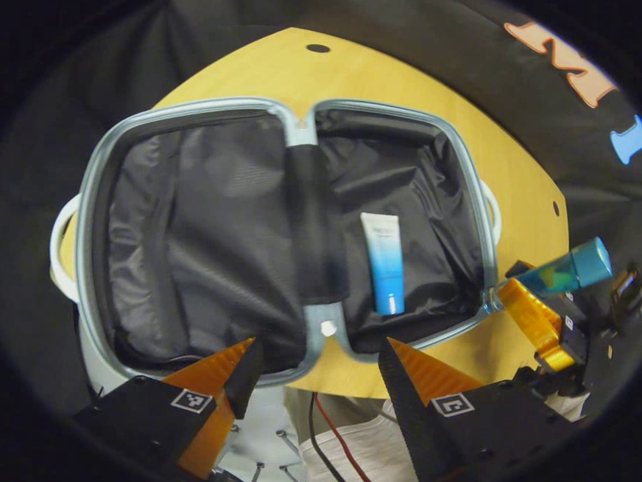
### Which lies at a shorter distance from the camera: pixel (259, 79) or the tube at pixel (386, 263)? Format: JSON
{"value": "tube at pixel (386, 263)"}

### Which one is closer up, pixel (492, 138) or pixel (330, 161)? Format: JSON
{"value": "pixel (330, 161)"}

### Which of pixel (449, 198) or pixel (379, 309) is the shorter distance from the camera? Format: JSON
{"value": "pixel (379, 309)"}

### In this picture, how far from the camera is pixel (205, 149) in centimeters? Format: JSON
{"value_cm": 21.2}

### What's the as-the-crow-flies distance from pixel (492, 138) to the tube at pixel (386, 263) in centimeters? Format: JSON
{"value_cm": 49.2}

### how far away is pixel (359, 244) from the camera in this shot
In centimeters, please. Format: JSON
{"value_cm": 26.9}

